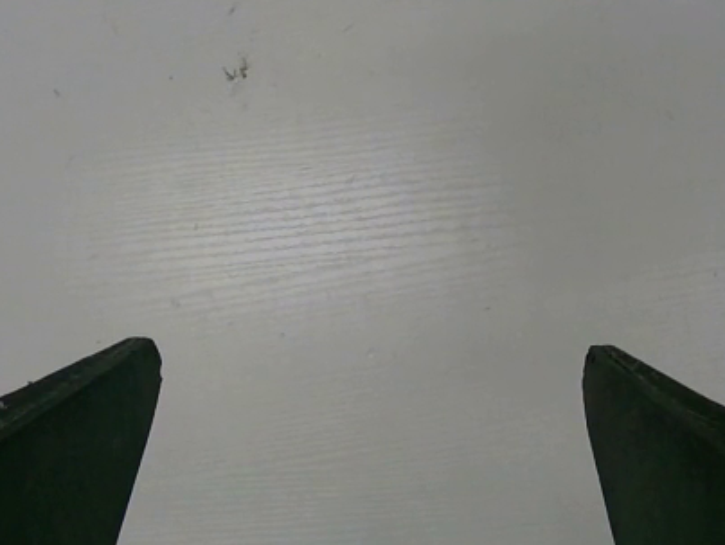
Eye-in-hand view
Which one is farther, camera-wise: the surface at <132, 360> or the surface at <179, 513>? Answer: the surface at <179, 513>
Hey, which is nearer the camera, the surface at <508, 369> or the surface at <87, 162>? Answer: the surface at <508, 369>
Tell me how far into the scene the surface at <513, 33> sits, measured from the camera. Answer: 0.361 m
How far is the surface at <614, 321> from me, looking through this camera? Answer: 0.331 m
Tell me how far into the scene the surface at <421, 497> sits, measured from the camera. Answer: 0.332 m
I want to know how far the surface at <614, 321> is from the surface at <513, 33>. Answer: 0.156 m
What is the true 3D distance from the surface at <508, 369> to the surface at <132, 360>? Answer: 0.229 m
